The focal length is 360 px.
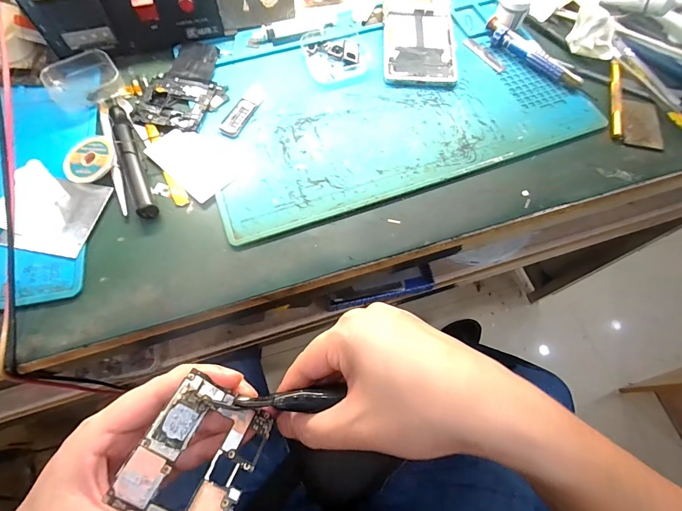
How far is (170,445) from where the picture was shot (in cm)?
17.8

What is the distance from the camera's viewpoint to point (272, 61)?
373 mm

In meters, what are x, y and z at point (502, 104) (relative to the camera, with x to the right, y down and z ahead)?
(0.164, -0.153, 0.364)

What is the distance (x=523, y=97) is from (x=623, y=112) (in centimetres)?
9.5

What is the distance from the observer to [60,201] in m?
0.30

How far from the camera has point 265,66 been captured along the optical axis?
372 millimetres

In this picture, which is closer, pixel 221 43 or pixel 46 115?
pixel 46 115

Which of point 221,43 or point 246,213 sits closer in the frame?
point 246,213

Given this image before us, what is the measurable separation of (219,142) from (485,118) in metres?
0.26

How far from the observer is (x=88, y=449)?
0.18 meters

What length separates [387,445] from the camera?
6.58 inches

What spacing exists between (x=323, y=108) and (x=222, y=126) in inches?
3.91

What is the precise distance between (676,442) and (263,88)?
140.0 cm

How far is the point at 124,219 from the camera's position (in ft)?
0.98

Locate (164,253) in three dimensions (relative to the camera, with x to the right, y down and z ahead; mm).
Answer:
(-142, -2, 289)

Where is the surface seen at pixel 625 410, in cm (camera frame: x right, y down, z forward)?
(84.4, 46.2, 106.3)

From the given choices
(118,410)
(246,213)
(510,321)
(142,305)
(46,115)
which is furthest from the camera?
(510,321)

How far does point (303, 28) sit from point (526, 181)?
28.5 cm

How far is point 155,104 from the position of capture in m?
0.35

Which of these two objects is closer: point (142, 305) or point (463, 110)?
point (142, 305)

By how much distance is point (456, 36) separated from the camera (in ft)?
1.30

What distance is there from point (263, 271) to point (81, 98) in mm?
255

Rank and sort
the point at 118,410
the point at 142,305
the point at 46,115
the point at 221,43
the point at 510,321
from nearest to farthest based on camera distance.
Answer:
1. the point at 118,410
2. the point at 142,305
3. the point at 46,115
4. the point at 221,43
5. the point at 510,321
